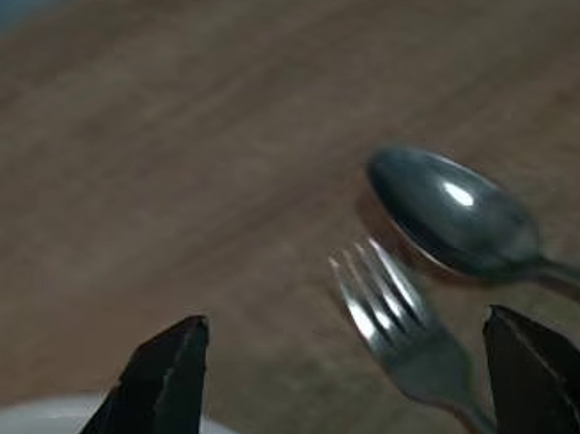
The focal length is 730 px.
1. Farther one, the point at (442, 61) or the point at (2, 395)? Format: JSON
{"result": "point at (442, 61)"}
2. The point at (375, 310) or the point at (48, 128): which one is farther away from the camera? Format: JSON
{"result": "point at (48, 128)"}
3. Which of these is closer to the viewer: the point at (279, 165) or the point at (557, 376)? Format: JSON
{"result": "point at (557, 376)"}
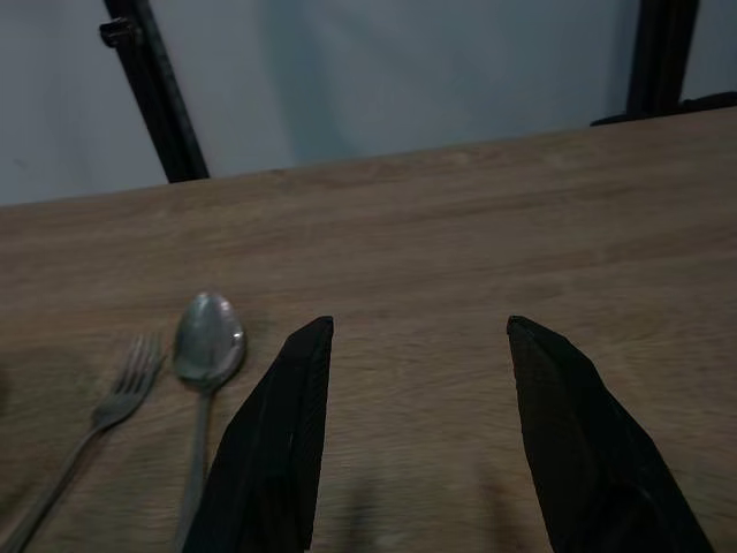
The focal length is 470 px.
4. Farther one, the point at (523, 342) or the point at (706, 425)? Format: JSON
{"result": "point at (706, 425)"}
5. The point at (298, 479) or the point at (99, 400): which one is farther away from the camera? Format: JSON
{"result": "point at (99, 400)"}
6. Which of these is closer to the viewer: the point at (384, 220) or the point at (233, 460)? Format: JSON
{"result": "point at (233, 460)"}
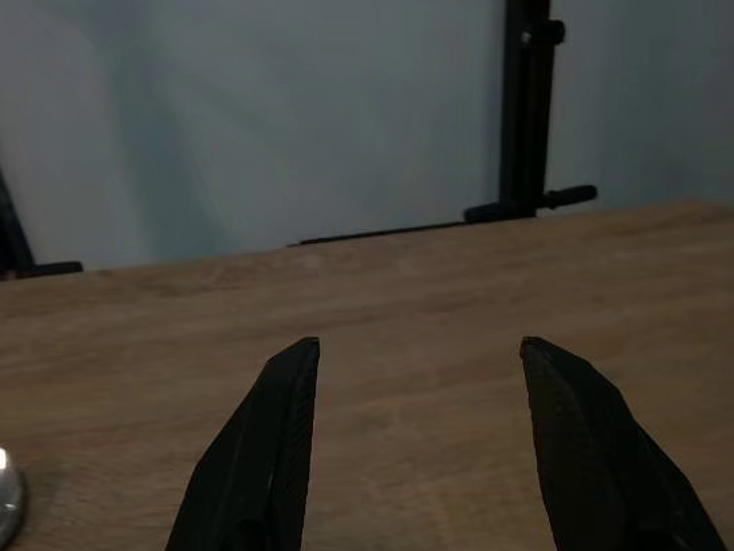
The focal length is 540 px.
7. Farther one, the point at (141, 288) or the point at (13, 463)? Format: JSON
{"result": "point at (141, 288)"}
8. The point at (682, 357) or the point at (251, 485): which one is farther away from the camera? Format: JSON
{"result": "point at (682, 357)"}
9. Which of these is closer to the viewer: the point at (468, 163) or the point at (600, 281)? Format: JSON
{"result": "point at (600, 281)"}
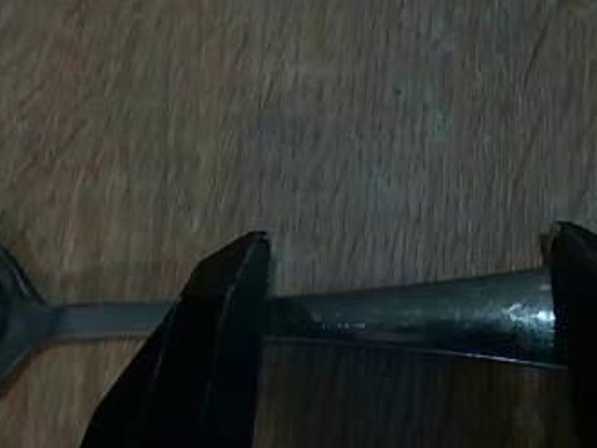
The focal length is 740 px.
10. Farther one, the point at (180, 343) or the point at (525, 338)? Format: JSON
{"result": "point at (525, 338)"}
11. The point at (182, 423) or the point at (543, 97): which one is farther away from the camera? Format: JSON
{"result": "point at (543, 97)"}
12. Which of these is closer to the viewer: the point at (583, 240) or the point at (133, 282)? Format: JSON
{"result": "point at (583, 240)"}
